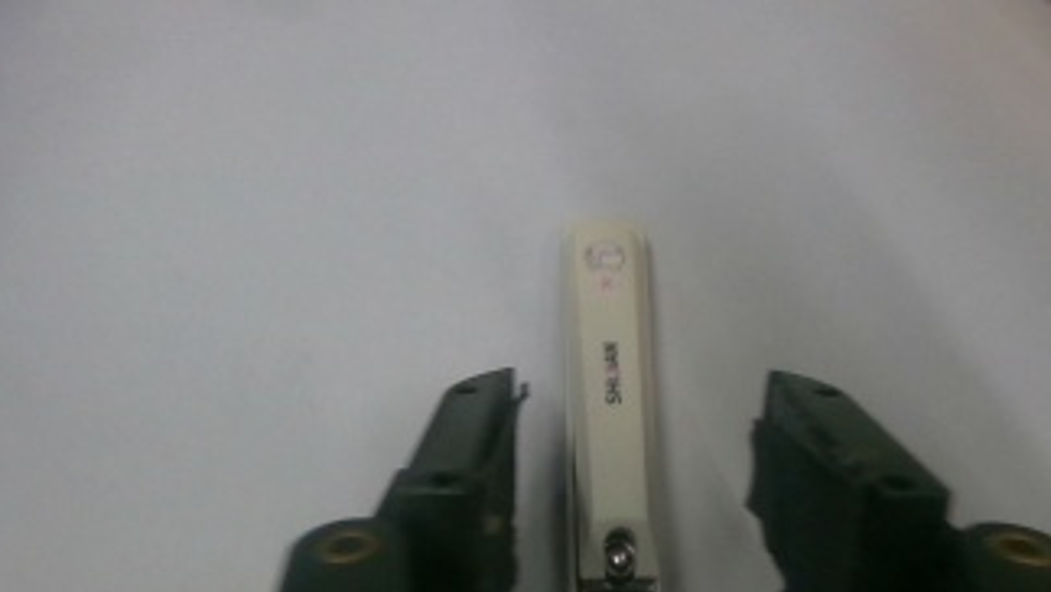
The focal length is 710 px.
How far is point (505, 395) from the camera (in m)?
0.096
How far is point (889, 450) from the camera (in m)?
0.076
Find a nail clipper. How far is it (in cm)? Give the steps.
Pixel: (610, 430)
Endpoints: (567, 420), (651, 418)
Span in the image = sqrt((651 - 567)^2 + (420 - 418)^2) = 84 px
Real span ≈ 1.3 cm
Depth = focal length * real span / span in the image = 710 * 1.3 / 84 = 11.0 cm
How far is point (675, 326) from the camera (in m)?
0.129
